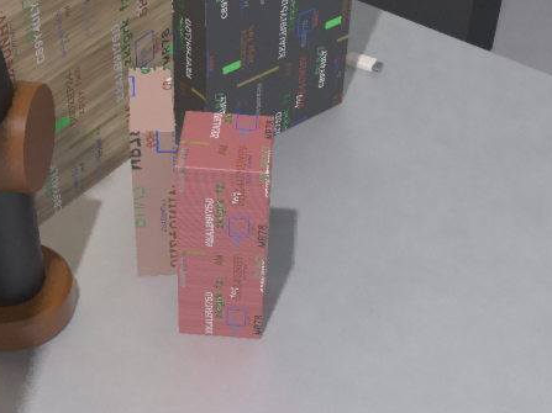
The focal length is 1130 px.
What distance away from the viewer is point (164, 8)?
138.9 cm

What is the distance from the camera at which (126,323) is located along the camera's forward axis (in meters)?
1.000

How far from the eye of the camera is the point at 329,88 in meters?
1.237

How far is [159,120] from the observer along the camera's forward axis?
951 mm

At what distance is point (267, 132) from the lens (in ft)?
2.976

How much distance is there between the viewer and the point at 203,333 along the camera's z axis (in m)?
0.992

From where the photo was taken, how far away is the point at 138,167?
961 millimetres

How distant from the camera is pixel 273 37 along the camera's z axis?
44.49 inches
